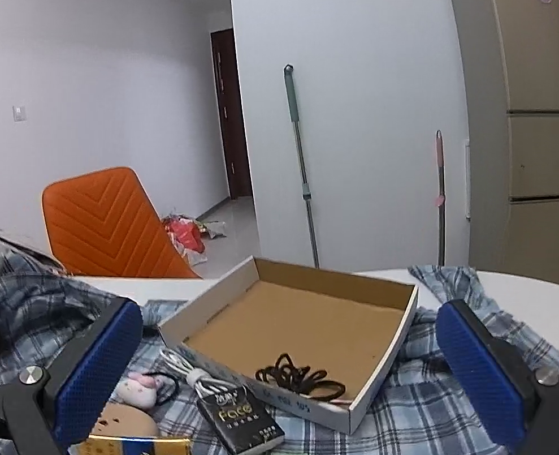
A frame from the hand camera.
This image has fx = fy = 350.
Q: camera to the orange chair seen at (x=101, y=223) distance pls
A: ~96.1 cm
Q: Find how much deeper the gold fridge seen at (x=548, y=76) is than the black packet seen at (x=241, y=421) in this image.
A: ~43.9 cm
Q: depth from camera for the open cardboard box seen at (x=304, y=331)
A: ~39.2 cm
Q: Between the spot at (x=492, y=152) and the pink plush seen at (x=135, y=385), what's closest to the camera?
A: the pink plush seen at (x=135, y=385)
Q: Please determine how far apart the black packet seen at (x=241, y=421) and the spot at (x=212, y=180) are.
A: ~392.5 cm
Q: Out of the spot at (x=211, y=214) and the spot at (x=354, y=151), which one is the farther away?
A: the spot at (x=211, y=214)
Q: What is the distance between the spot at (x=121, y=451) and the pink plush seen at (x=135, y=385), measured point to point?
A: ~11.0 cm
